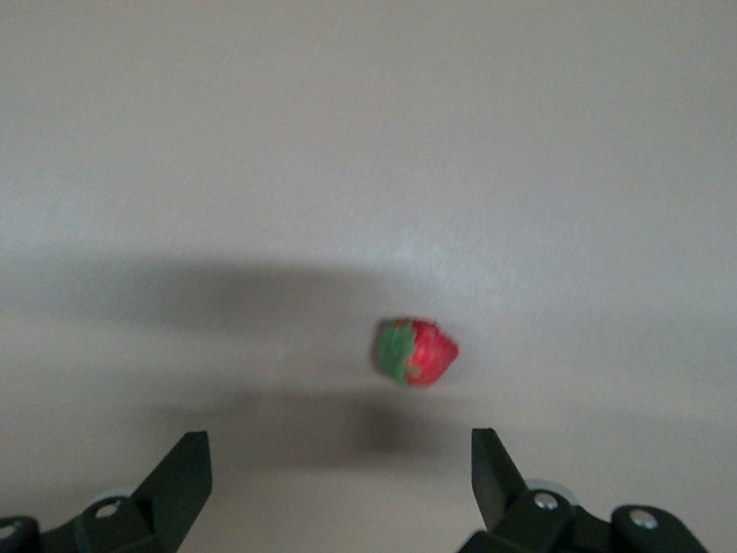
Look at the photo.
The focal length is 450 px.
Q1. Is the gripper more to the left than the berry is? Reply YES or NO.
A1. YES.

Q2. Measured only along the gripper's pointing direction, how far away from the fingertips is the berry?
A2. Around 2.4 centimeters.

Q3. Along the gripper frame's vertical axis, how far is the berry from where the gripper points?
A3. Up: 2.7 centimeters.

